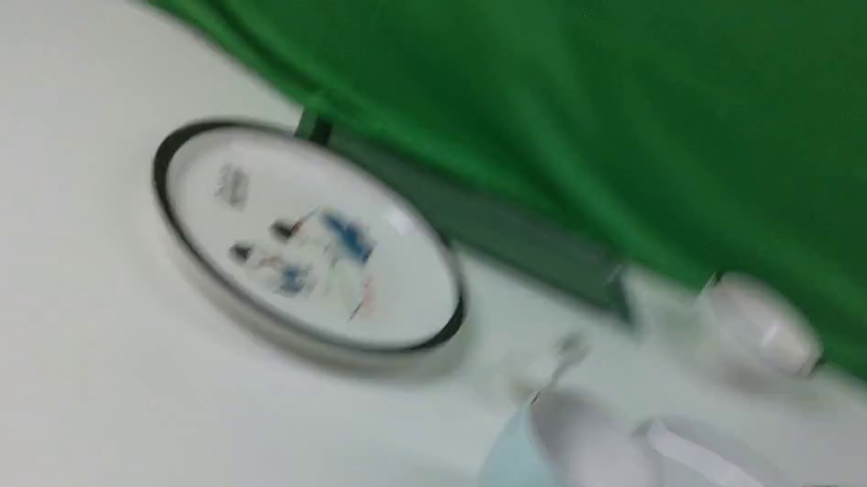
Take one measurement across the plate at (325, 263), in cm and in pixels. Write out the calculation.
Real span ≈ 18.2 cm
Edge pixels: (154, 156), (453, 335)
Span in pixels = √((453 − 154)² + (335 − 156)²) = 348 px
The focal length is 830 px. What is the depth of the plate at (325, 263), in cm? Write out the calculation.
Distance from the camera = focal length × real span ÷ span in pixels = 830 × 18.2 ÷ 348 = 43.4 cm
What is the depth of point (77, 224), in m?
0.40
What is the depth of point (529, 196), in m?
0.68
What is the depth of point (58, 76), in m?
0.46
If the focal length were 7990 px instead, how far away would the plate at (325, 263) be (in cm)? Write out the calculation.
Distance from the camera = focal length × real span ÷ span in pixels = 7990 × 18.2 ÷ 348 = 417.9 cm
